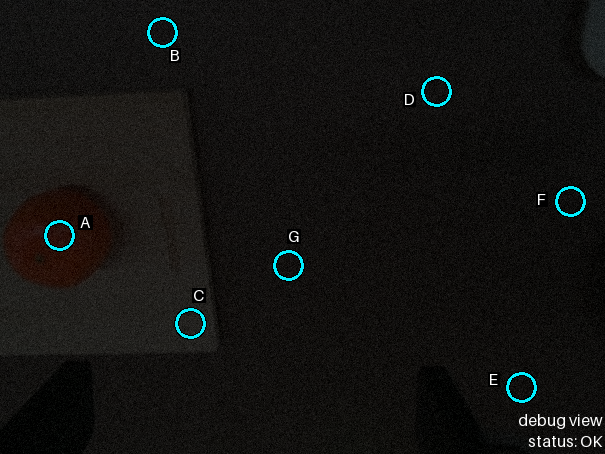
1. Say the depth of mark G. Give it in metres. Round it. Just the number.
0.48
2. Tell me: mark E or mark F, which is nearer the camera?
mark F
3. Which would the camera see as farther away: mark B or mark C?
mark C
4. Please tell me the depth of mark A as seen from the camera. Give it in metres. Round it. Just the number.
0.40
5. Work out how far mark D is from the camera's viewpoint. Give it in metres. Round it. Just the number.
0.41
